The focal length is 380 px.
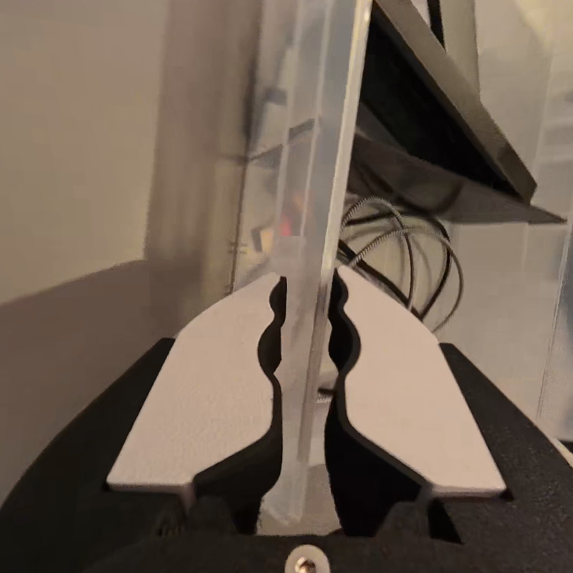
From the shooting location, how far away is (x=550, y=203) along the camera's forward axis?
272mm

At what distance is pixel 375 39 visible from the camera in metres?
0.188

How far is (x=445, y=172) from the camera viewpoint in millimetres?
189

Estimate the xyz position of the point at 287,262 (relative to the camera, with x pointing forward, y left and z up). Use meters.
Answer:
(0.144, -0.001, 0.009)

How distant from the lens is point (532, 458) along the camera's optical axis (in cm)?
6.4

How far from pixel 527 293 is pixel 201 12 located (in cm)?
26.8

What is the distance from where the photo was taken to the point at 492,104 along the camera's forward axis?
0.299 m

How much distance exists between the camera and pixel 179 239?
19.5 centimetres

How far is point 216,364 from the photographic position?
3.43 inches

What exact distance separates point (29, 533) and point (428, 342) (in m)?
0.083

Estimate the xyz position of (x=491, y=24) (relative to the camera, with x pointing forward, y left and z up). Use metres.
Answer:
(0.284, -0.153, 0.195)

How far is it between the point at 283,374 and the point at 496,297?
22.3 centimetres

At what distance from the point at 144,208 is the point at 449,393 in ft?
0.519

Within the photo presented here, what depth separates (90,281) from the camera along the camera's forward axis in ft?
0.581

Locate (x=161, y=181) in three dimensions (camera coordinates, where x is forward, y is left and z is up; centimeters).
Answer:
(18.8, 5.8, 4.9)

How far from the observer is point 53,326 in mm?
172
